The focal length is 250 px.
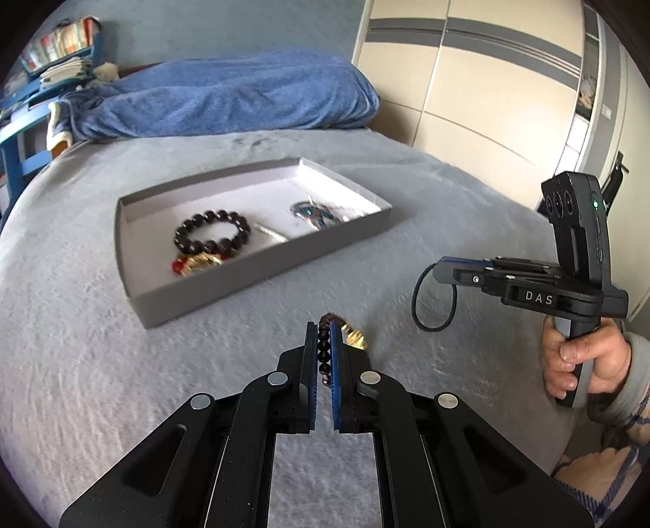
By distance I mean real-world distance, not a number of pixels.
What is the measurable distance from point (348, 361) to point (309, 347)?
0.018m

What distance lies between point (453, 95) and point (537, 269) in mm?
1472

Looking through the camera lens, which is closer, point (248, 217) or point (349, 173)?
point (248, 217)

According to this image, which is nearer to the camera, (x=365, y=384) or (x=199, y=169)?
(x=365, y=384)

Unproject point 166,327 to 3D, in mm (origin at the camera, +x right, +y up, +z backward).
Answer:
(-119, -44, -157)

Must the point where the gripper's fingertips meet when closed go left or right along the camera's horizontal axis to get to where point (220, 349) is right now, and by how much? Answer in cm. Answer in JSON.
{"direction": "left", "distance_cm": 7.2}

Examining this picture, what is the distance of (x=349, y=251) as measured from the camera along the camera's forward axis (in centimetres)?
26.9

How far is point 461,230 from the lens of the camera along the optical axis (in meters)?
0.371

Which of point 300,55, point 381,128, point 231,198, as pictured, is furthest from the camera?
point 381,128

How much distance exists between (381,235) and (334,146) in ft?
1.582

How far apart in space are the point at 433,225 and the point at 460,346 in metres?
0.226

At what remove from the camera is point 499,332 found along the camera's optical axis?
206 mm

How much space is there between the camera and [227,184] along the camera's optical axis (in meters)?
0.324

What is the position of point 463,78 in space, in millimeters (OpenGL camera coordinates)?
(798, 1098, -963)

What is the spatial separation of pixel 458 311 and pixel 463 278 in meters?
0.057

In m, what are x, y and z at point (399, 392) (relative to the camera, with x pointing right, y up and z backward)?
(0.022, -0.037, -0.066)

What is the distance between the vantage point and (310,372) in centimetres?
8.0

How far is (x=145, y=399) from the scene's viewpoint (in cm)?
11.2

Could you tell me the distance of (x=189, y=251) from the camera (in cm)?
21.1

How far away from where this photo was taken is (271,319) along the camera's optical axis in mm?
184

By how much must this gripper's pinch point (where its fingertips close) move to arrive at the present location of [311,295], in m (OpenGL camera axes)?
(-0.011, 0.012, -0.080)

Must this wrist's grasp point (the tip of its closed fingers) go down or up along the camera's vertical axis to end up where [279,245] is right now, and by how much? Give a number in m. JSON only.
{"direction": "up", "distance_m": 0.053}

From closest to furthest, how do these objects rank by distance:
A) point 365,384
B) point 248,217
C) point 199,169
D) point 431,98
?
point 365,384, point 248,217, point 199,169, point 431,98

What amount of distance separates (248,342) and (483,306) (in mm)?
239

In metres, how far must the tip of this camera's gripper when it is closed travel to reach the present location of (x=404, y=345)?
0.087

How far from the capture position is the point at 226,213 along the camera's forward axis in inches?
10.52
